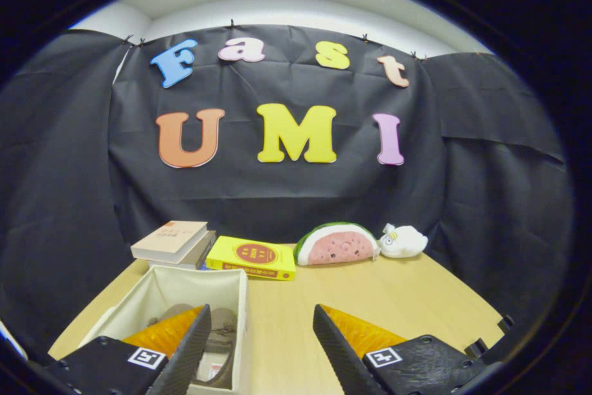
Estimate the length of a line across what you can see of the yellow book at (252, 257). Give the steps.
Actual size ≈ 26.0 cm
Edges: (210, 251), (295, 265)
Size in pixels = √((295 − 210)² + (265 − 251)²) = 86 px
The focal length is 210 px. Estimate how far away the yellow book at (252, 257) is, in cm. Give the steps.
Depth = focal length × actual size ÷ size in pixels = 210 × 26.0 ÷ 86 = 63.5 cm
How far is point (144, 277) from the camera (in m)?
0.303
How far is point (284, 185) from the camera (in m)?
0.921
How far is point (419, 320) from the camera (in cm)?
33.7
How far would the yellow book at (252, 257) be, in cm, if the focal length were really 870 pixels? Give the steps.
Depth = focal length × actual size ÷ size in pixels = 870 × 26.0 ÷ 86 = 263.0 cm
